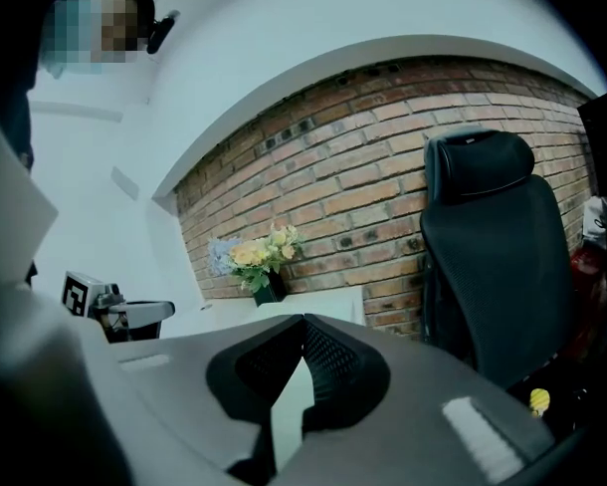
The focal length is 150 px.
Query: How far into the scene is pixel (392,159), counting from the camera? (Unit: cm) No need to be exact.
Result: That's 36 centimeters.
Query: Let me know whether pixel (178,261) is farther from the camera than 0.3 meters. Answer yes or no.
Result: yes
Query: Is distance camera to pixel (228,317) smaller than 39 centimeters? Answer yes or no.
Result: no
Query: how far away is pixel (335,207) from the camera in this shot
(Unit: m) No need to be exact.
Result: Around 0.44 meters.
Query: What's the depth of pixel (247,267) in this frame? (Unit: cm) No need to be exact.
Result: That's 37 centimeters.
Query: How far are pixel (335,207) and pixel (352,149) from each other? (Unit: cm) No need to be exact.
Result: About 18 centimeters, straight-line.
